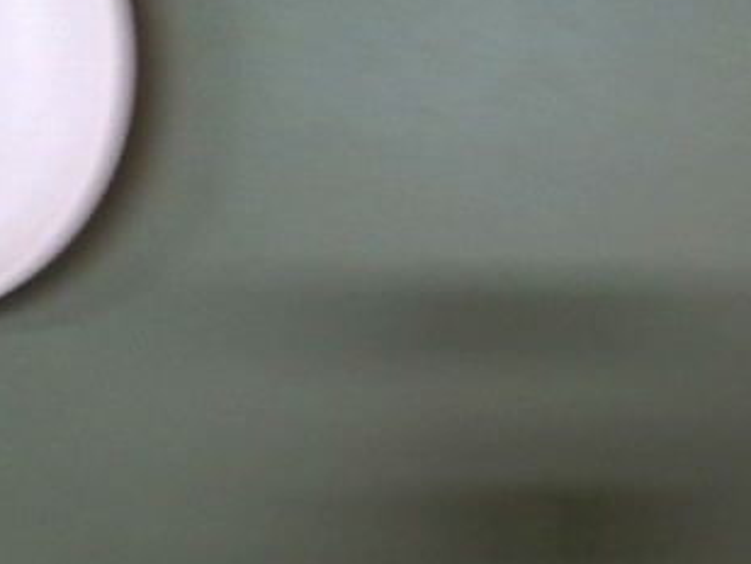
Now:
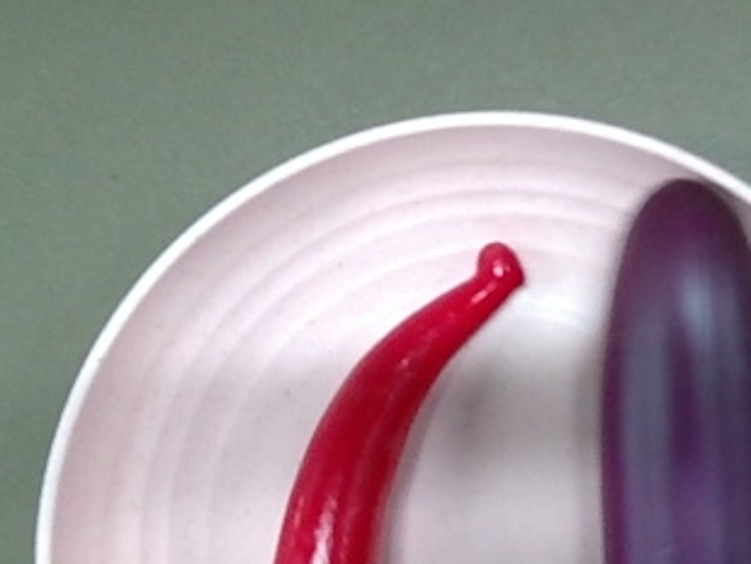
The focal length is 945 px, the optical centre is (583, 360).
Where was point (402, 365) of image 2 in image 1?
out of view
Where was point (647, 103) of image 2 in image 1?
out of view
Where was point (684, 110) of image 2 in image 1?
out of view
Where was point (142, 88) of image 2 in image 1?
out of view
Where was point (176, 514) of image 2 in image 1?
out of view
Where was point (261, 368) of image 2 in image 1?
out of view
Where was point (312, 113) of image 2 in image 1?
out of view
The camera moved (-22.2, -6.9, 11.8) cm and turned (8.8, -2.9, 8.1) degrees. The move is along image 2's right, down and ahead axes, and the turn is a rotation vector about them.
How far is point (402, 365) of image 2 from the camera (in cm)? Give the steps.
Match in image 1: out of view, so can't triangulate
Depth by eye ≈ 21.6 cm
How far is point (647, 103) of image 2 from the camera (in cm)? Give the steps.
Match in image 1: out of view, so can't triangulate
Depth by eye ≈ 22.7 cm
